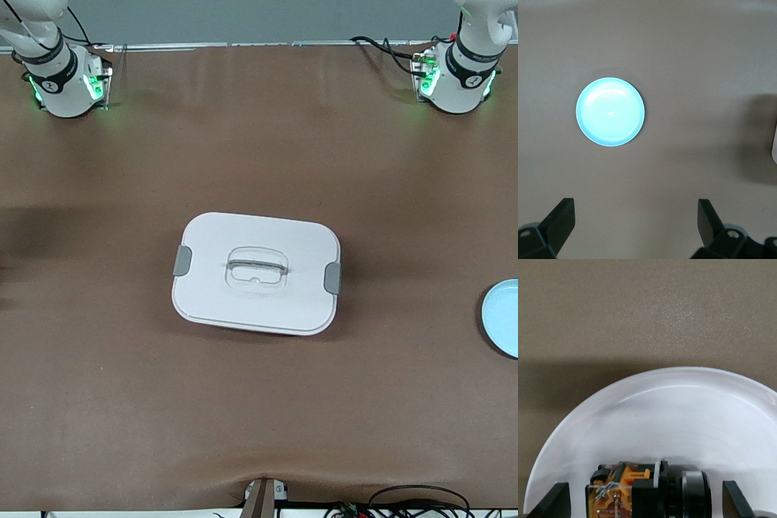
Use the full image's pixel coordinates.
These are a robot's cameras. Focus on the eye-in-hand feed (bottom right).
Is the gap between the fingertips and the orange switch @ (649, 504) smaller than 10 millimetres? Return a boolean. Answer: False
